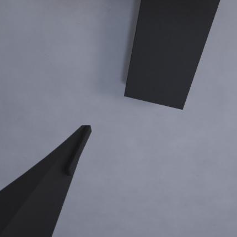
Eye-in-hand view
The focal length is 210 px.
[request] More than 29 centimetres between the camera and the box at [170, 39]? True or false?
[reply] False.
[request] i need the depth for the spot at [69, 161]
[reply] Approx. 9.7 centimetres.
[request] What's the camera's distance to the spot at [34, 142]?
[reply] Approx. 37.8 centimetres.
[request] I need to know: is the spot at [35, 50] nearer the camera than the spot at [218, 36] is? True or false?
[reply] False.
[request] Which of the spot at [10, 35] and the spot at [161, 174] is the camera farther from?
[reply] The spot at [161, 174].
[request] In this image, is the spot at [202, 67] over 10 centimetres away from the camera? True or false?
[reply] True.
